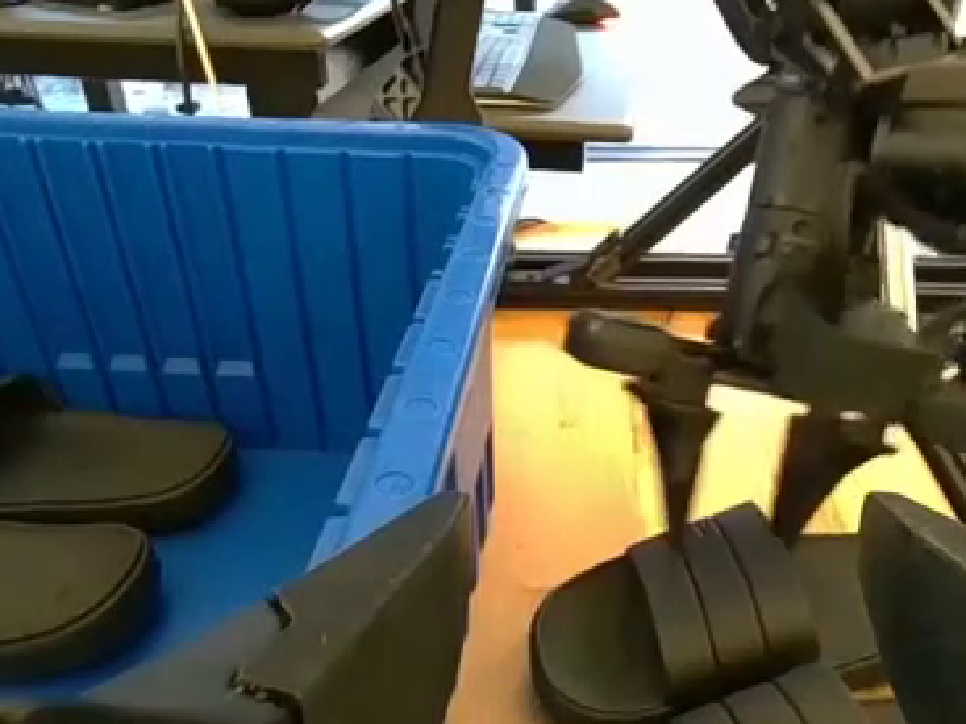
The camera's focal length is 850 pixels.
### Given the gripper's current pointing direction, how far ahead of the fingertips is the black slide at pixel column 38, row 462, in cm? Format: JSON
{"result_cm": 26}

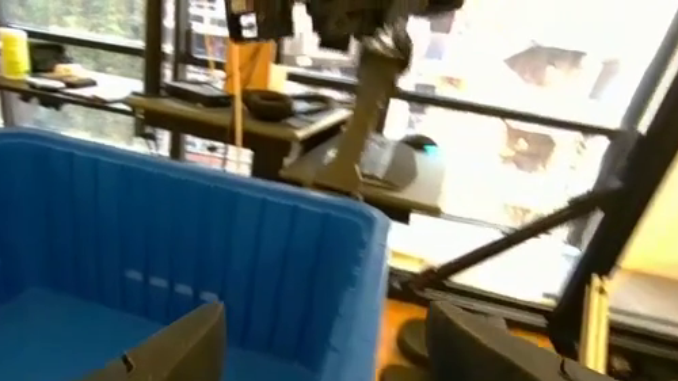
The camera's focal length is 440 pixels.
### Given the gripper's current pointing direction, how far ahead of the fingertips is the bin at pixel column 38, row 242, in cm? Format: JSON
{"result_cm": 32}

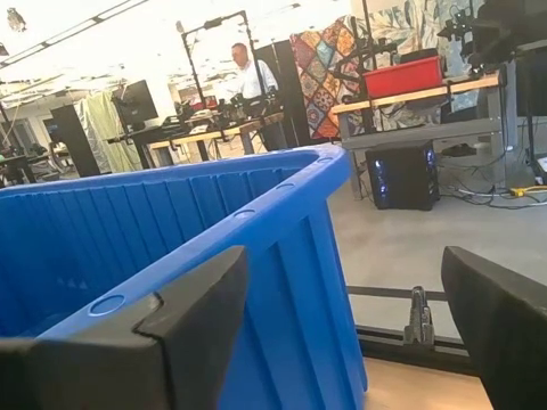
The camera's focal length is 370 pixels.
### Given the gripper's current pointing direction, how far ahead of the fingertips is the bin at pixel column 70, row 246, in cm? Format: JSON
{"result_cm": 28}

